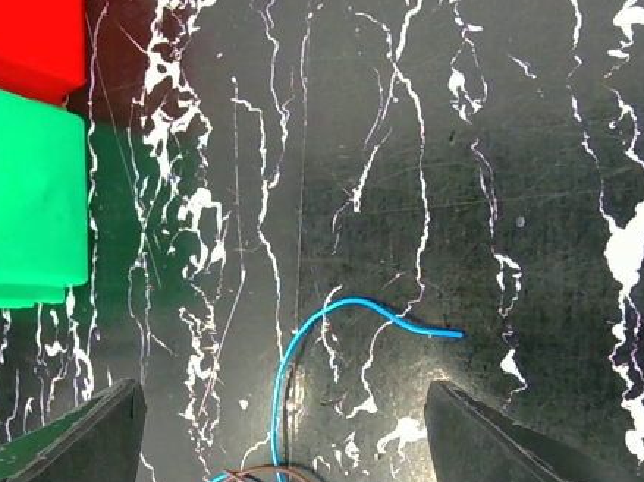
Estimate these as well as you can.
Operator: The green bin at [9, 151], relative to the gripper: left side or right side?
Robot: left
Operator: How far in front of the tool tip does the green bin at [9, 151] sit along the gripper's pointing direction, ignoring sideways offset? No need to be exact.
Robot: 7 in
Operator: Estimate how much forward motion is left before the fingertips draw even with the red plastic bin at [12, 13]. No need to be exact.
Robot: 10 in
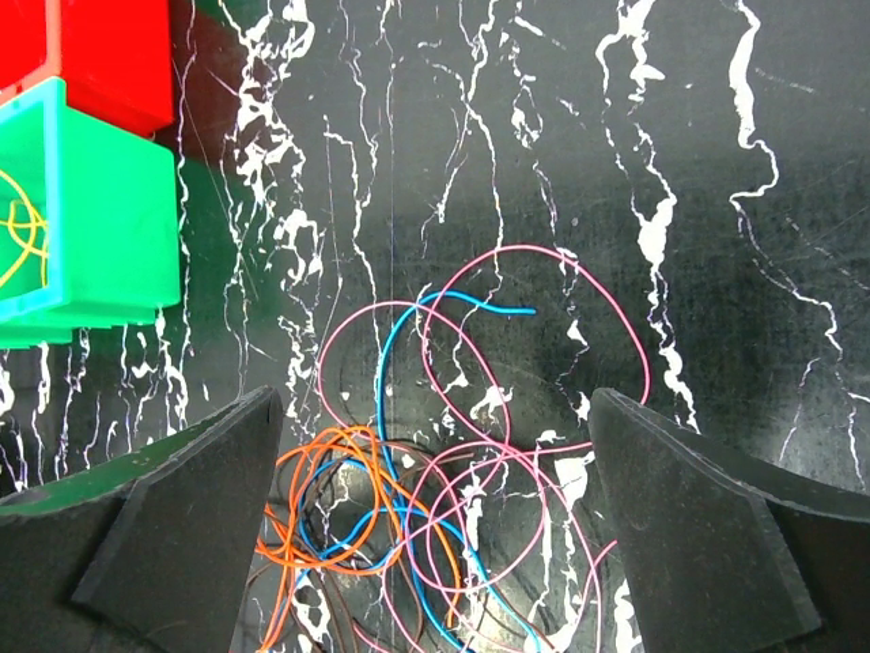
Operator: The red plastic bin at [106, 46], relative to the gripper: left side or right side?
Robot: left
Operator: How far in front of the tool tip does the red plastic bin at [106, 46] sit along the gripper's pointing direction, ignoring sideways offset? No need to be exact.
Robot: 10 in
